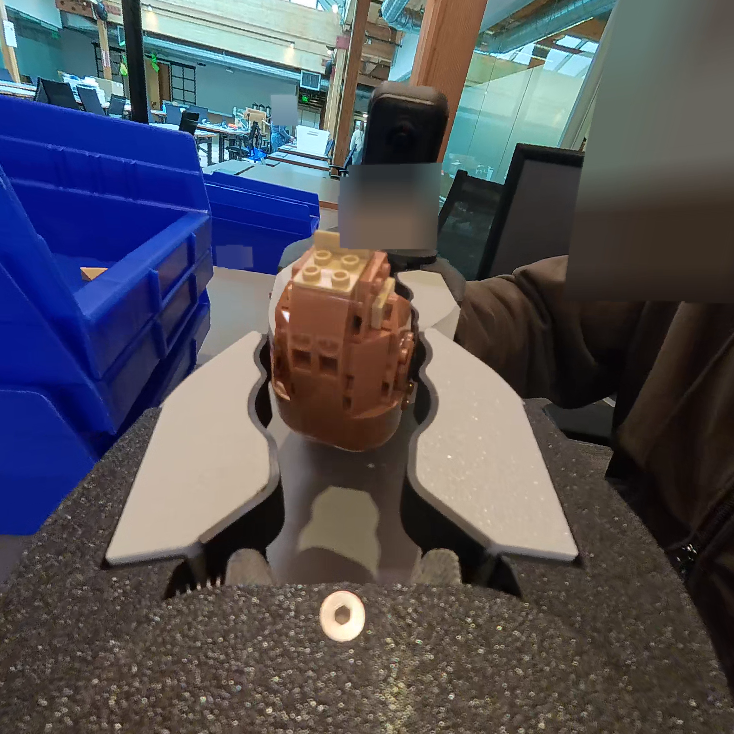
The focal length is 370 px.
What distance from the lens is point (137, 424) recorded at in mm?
84

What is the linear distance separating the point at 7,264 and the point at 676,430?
1.382ft

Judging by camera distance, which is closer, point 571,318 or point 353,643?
point 353,643

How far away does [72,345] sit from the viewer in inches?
4.86

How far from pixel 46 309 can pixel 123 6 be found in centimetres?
148.3

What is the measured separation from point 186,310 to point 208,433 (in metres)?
0.19

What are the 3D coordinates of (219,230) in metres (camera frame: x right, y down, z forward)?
(-0.288, -0.262, 0.701)

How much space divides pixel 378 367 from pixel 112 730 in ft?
0.31

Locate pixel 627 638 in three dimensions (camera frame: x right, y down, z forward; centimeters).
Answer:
(3.5, 3.7, 5.4)

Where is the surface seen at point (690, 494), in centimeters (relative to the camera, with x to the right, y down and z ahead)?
(25.0, 10.0, 30.9)

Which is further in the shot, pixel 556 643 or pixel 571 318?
pixel 571 318

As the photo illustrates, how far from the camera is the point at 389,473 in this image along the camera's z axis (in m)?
0.27

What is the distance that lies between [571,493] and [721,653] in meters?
0.34

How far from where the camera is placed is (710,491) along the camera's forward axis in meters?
0.29

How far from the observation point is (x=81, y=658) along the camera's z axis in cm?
4.7

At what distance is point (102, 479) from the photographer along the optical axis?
7.1cm

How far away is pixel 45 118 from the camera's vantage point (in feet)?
0.79

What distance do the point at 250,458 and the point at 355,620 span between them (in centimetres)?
3.7

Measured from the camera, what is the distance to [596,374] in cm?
39.9

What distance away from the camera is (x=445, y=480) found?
74 mm
